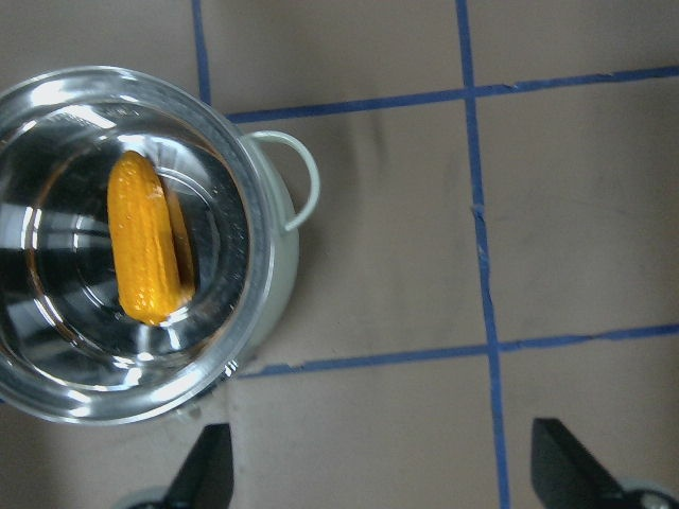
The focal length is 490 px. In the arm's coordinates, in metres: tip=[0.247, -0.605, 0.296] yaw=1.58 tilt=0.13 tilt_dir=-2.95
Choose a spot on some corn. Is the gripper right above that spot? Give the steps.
Corn: at (152, 292)
Where the gripper would land: (364, 329)
Gap right in the picture ~ -0.161 m
Gap up in the picture ~ 0.040 m
Picture right, in the arm's axes = (cos(yaw), sin(yaw)) = (cos(1.58), sin(1.58)) = (-0.009, 1.000)
Picture up, in the arm's axes = (-sin(yaw), cos(yaw)) = (-1.000, -0.009)
Move = gap right * picture right + gap up * picture up = -0.161 * (-0.009, 1.000) + 0.040 * (-1.000, -0.009) = (-0.039, -0.161) m
Goal = tip + move = (0.247, -0.605) + (-0.039, -0.161) = (0.208, -0.766) m
Length of the move = sqrt((-0.039)**2 + (-0.161)**2) = 0.166 m
Lined up (within 0.02 m)? 0.166 >= 0.02, so no
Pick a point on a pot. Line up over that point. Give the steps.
Pot: at (79, 363)
Where the gripper would land: (364, 329)
Gap right in the picture ~ -0.217 m
Gap up in the picture ~ -0.012 m
Picture right, in the arm's axes = (cos(yaw), sin(yaw)) = (cos(1.58), sin(1.58)) = (-0.009, 1.000)
Picture up, in the arm's axes = (-sin(yaw), cos(yaw)) = (-1.000, -0.009)
Move = gap right * picture right + gap up * picture up = -0.217 * (-0.009, 1.000) + (-0.012) * (-1.000, -0.009) = (0.014, -0.217) m
Goal = tip + move = (0.247, -0.605) + (0.014, -0.217) = (0.261, -0.822) m
Length of the move = sqrt(0.014**2 + (-0.217)**2) = 0.217 m
Lined up before the move (within 0.02 m)? 0.217 >= 0.02, so no
